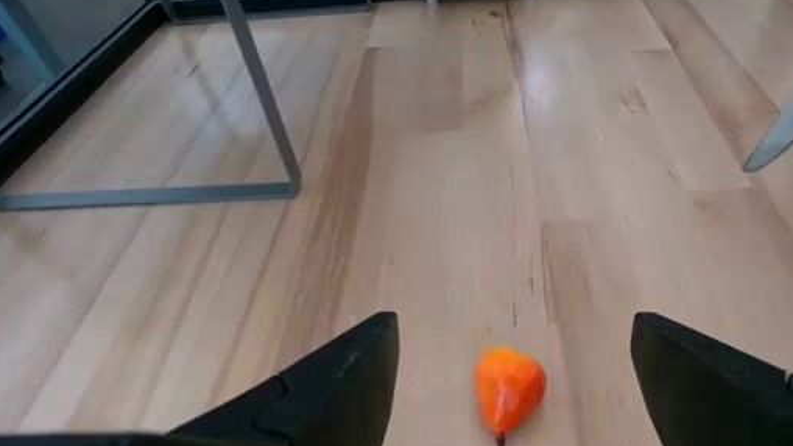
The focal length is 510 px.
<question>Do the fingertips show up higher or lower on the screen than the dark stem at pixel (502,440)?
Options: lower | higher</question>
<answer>higher</answer>
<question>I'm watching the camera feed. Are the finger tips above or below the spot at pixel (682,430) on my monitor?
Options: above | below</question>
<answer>above</answer>
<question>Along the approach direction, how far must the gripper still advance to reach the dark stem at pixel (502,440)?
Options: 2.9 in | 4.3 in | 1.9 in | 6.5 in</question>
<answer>2.9 in</answer>
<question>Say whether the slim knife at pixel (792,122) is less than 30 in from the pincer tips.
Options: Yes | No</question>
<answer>Yes</answer>
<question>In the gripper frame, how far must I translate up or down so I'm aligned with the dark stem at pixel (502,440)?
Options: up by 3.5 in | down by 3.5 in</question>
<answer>down by 3.5 in</answer>
